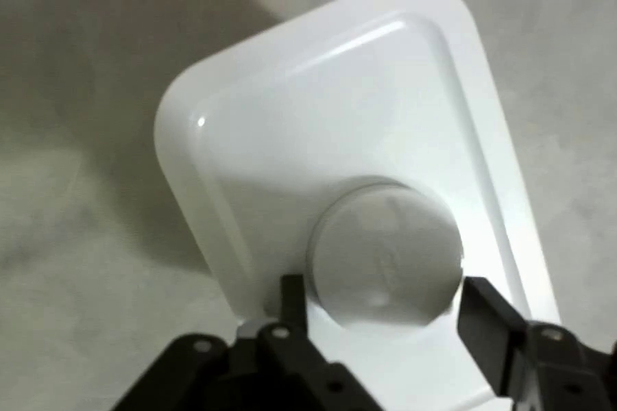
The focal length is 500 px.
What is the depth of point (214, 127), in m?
0.153
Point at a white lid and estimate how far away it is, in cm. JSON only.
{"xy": [338, 123], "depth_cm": 15.7}
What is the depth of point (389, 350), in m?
0.182
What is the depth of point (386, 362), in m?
0.183
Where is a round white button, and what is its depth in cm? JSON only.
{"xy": [386, 255], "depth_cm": 15.9}
